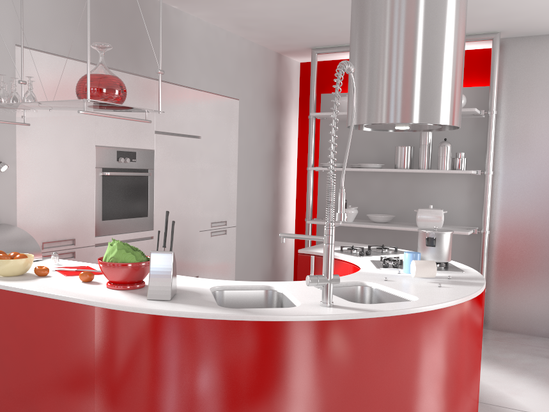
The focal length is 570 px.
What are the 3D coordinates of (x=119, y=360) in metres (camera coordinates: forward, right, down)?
(2.04, -0.57, 0.56)

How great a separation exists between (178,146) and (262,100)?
1.45m

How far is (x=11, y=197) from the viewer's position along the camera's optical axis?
311 centimetres

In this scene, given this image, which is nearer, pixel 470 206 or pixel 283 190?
pixel 470 206

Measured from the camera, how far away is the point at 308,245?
5.69 meters

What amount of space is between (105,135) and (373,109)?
1.77 m

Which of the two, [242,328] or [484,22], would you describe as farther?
[484,22]

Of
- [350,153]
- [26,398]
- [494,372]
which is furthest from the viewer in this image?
[350,153]

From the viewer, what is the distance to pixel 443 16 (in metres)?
3.02

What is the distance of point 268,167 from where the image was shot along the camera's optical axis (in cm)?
581

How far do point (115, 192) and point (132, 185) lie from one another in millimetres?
181

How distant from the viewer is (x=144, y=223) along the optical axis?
412cm

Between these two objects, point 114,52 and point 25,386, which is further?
point 114,52

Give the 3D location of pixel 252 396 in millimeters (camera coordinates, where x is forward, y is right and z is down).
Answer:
(1959, -78, 665)

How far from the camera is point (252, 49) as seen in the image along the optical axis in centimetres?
540

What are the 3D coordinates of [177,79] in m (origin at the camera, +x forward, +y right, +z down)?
(4.39, -0.75, -0.98)

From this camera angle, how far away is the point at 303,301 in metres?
2.17

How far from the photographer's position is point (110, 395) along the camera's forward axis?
2.06m

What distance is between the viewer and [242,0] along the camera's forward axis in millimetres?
4107

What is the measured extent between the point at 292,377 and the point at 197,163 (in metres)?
2.97

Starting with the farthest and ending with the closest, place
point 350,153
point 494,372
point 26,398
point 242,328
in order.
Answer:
point 350,153 → point 494,372 → point 26,398 → point 242,328

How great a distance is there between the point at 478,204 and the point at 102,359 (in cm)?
410

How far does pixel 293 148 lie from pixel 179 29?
2270mm
